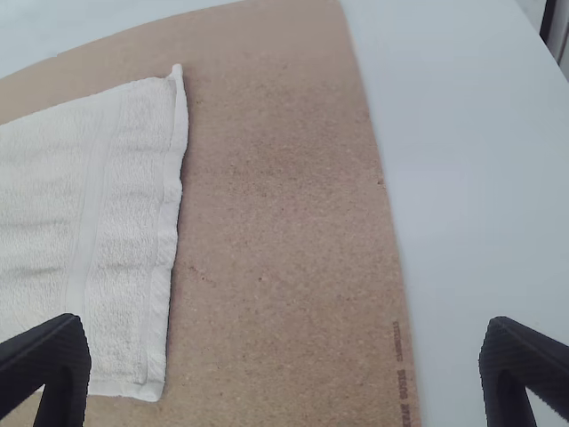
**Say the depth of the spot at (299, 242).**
0.307 m.

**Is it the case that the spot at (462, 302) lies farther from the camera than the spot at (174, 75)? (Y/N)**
N.

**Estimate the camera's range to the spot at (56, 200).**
0.356 m.

